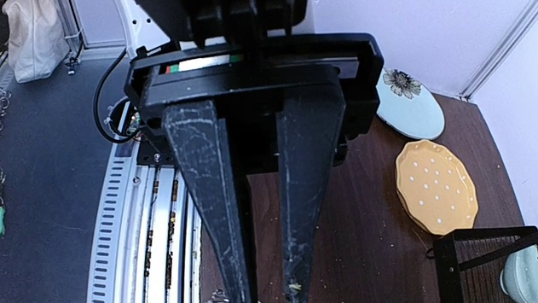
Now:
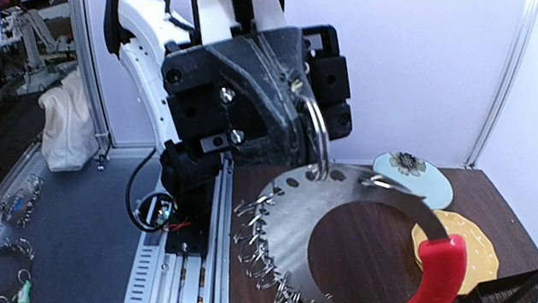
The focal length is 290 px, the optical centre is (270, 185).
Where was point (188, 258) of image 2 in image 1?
[160, 169]
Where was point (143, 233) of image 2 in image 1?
[114, 144]
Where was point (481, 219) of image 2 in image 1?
[468, 158]
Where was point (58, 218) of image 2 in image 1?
[27, 134]
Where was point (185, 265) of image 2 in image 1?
[157, 177]
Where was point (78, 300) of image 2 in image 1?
[51, 222]
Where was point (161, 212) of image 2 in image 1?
[134, 118]
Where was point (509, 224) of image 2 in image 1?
[494, 169]
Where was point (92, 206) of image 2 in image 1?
[62, 117]
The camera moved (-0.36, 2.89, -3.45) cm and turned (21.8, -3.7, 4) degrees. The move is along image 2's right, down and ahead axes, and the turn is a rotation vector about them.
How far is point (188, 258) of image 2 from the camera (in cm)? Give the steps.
Same point in image 1: (160, 169)
Lens distortion: too large to triangulate
Depth by eye ≈ 43.4 cm
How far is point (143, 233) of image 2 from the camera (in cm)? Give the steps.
Same point in image 1: (114, 144)
Lens distortion: too large to triangulate
Depth by eye ≈ 45.7 cm
